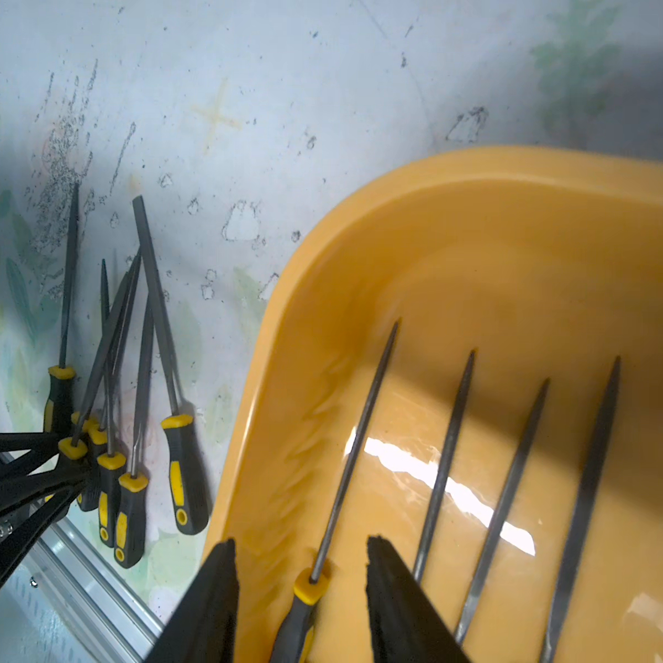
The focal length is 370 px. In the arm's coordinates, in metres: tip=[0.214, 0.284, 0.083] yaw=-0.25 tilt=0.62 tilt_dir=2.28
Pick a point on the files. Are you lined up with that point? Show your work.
Files: pixel (502, 508)
Spot straight below the gripper: (379, 455)
Offset right in the image ≈ 0.045 m
Offset up in the image ≈ -0.009 m
Image right, in the arm's axes = (cos(yaw), sin(yaw)) = (cos(-0.25), sin(-0.25)) = (0.969, -0.247)
Image up, in the arm's axes = (-sin(yaw), cos(yaw)) = (0.247, 0.969)
Move = offset right · image right + offset up · image up = 0.045 · (0.969, -0.247) + (-0.009) · (0.247, 0.969) = (0.041, -0.020) m
Target = tip + move = (0.214, 0.284) + (0.041, -0.020) = (0.255, 0.264) m
Distance to move = √(0.041² + (-0.020)²) = 0.046 m
Lined up (within 0.02 m)? 0.046 ≥ 0.02, so no
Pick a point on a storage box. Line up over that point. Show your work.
Storage box: pixel (502, 172)
Spot straight below the gripper: (379, 455)
Offset right in the image ≈ 0.041 m
Offset up in the image ≈ 0.083 m
Image right, in the arm's axes = (cos(yaw), sin(yaw)) = (cos(-0.25), sin(-0.25)) = (0.969, -0.247)
Image up, in the arm's axes = (-sin(yaw), cos(yaw)) = (0.247, 0.969)
Move = offset right · image right + offset up · image up = 0.041 · (0.969, -0.247) + 0.083 · (0.247, 0.969) = (0.060, 0.070) m
Target = tip + move = (0.214, 0.284) + (0.060, 0.070) = (0.274, 0.354) m
Distance to move = √(0.060² + 0.070²) = 0.092 m
Lined up to begin with (within 0.02 m)? 0.092 ≥ 0.02, so no
